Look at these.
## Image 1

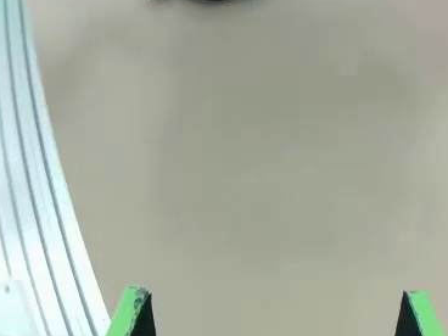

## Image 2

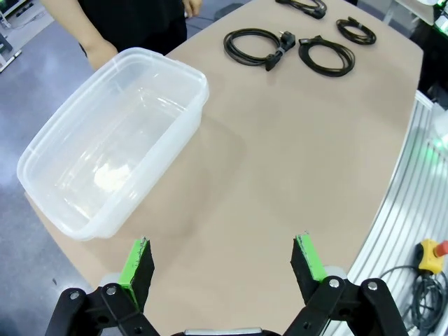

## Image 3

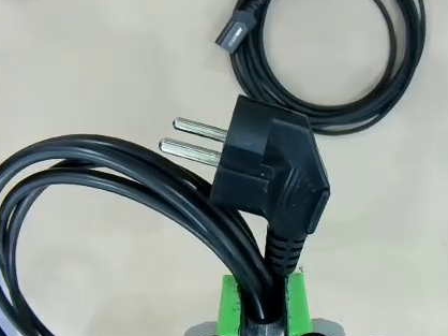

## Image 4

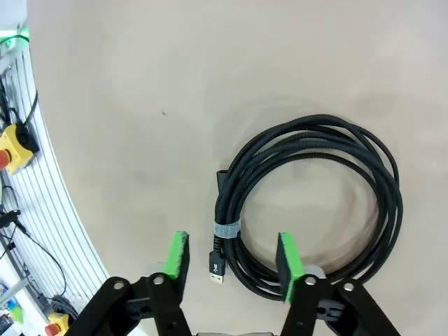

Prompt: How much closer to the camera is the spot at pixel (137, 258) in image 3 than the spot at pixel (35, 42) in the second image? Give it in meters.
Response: 1.749 m

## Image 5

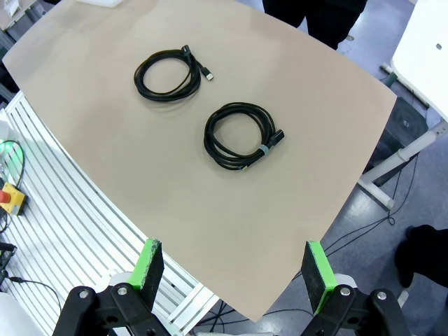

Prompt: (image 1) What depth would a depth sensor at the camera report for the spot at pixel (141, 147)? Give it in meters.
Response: 0.382 m

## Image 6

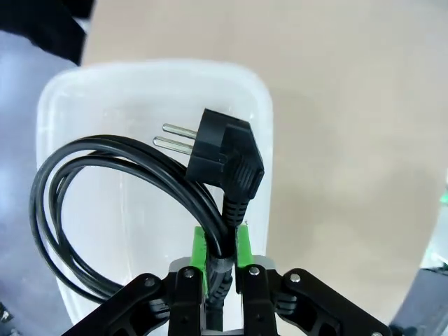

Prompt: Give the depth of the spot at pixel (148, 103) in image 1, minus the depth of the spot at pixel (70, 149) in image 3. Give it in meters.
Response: 0.273 m

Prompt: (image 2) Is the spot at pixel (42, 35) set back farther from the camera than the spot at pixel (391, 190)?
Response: yep

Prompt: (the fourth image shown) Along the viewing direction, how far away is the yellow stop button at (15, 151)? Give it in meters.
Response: 0.362 m

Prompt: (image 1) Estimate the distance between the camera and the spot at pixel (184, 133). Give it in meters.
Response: 0.382 m

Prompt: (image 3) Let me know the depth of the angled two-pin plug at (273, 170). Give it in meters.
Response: 0.109 m

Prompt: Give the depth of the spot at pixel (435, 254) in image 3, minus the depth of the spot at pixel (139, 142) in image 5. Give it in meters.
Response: -0.162 m

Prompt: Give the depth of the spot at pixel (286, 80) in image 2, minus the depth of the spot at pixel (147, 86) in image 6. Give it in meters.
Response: 0.325 m

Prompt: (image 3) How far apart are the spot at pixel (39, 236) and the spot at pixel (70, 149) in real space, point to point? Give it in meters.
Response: 0.268 m

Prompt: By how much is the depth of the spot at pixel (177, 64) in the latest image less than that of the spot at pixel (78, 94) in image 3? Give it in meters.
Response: 0.131 m

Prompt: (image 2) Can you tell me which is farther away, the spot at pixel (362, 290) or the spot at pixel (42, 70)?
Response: the spot at pixel (42, 70)

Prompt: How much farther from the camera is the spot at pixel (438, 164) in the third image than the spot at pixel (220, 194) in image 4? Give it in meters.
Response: 0.120 m

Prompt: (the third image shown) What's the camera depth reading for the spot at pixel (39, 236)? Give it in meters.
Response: 0.347 m

